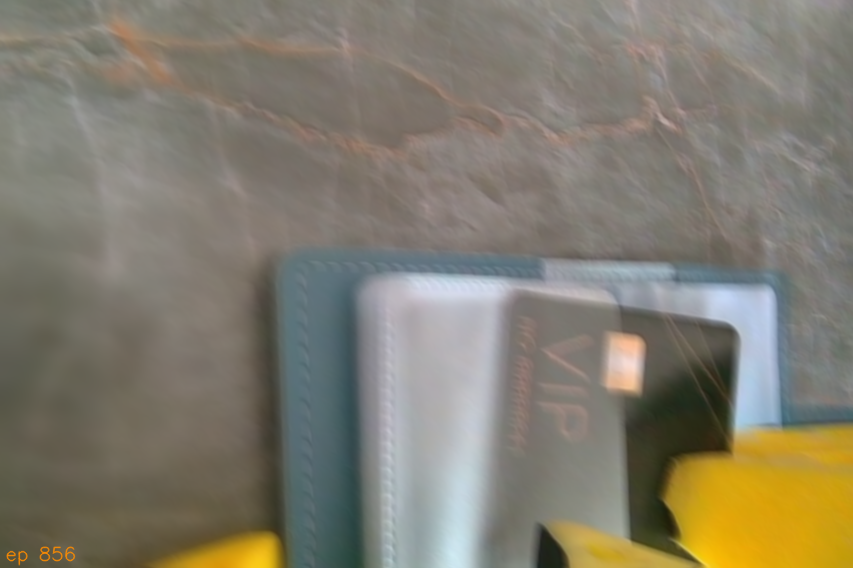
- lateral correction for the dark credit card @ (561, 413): Right.
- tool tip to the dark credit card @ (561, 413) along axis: 2.3 cm.
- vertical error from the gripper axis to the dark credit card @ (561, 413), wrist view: 1.2 cm up.
